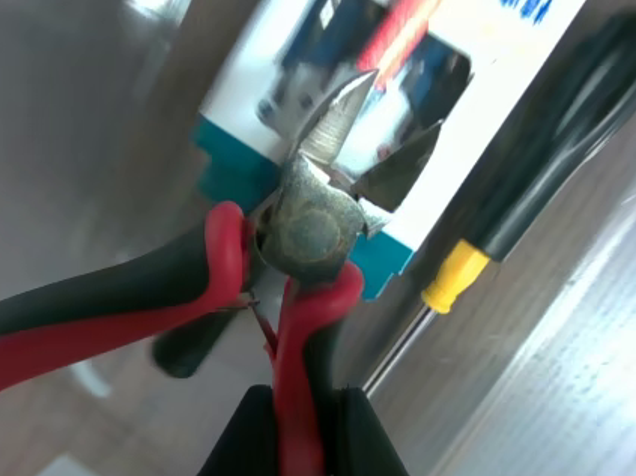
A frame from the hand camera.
<question>Point (27, 8) vs point (230, 271): is the first one nearer the camera? Write 1 for yes and 0 for no.</question>
<answer>0</answer>
<question>What depth does the camera see point (35, 227) at? In cm, please. Digits only.</question>
<answer>19</answer>
<question>How far does the camera sit from point (62, 210)? In cm, please. Digits only.</question>
<answer>19</answer>
<question>Tell me how far into the scene point (115, 33) sits, measured from the camera. In cm, please. Digits only.</question>
<answer>17</answer>
